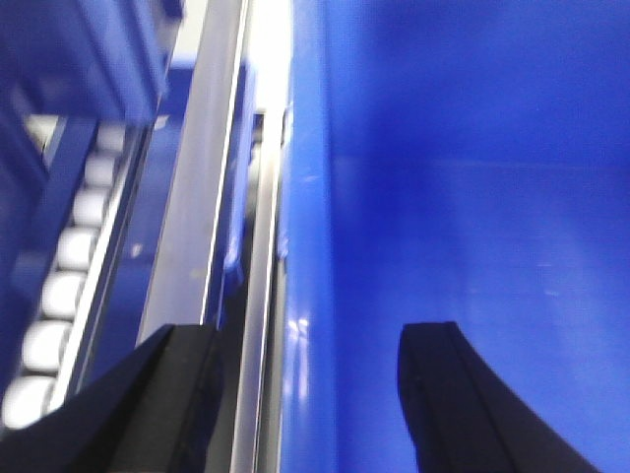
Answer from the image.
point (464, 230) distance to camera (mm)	354
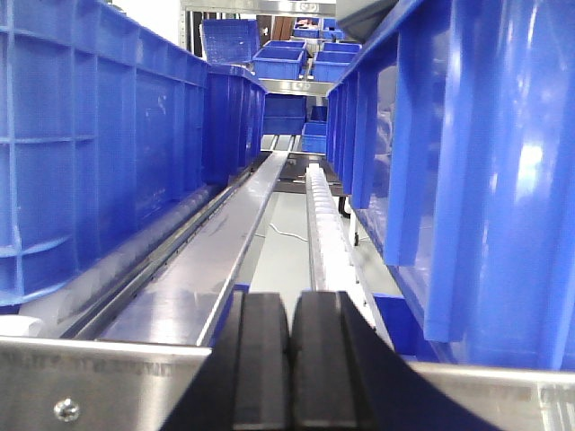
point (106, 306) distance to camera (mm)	283
